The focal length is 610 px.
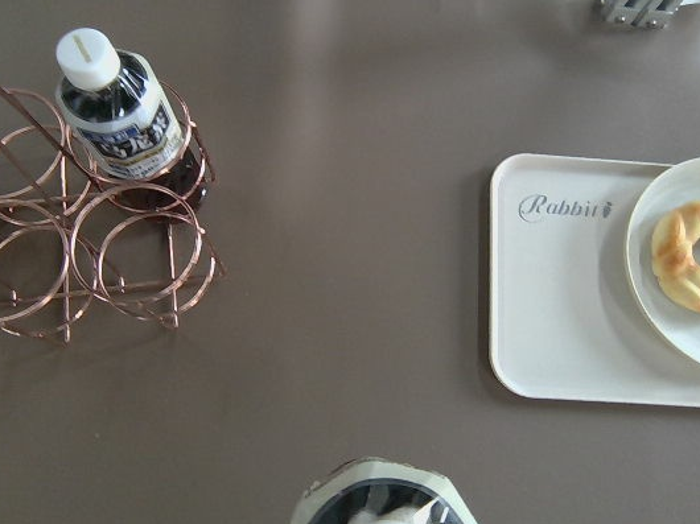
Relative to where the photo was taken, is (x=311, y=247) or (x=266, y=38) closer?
(x=311, y=247)

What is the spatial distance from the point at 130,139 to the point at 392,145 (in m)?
0.265

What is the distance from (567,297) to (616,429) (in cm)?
11.5

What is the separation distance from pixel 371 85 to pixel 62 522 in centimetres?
45.1

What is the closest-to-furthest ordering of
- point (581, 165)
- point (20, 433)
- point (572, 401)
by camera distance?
1. point (20, 433)
2. point (572, 401)
3. point (581, 165)

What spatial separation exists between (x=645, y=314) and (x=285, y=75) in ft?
1.266

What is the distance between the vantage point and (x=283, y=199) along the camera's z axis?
0.545 metres

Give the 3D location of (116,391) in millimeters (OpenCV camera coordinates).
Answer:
(-186, 103, 491)

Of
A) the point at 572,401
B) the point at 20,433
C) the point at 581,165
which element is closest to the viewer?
the point at 20,433

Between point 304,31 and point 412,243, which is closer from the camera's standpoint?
point 412,243

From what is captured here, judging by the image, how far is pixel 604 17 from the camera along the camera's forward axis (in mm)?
619

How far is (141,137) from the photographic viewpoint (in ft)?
1.218

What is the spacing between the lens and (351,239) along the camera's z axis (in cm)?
53.9

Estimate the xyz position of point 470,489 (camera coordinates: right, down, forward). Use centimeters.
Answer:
(9.6, 18.1, 49.0)

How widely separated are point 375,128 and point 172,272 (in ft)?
0.738

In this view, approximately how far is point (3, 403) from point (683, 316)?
56.9cm

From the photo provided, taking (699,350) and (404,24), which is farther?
(404,24)

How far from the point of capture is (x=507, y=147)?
0.575 meters

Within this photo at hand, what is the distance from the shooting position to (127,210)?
20.85 inches

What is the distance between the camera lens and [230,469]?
48.1 cm

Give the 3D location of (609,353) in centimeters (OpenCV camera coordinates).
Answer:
(22.2, 7.8, 52.7)

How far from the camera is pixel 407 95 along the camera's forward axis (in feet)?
1.909

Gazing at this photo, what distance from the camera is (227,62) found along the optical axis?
0.578 m
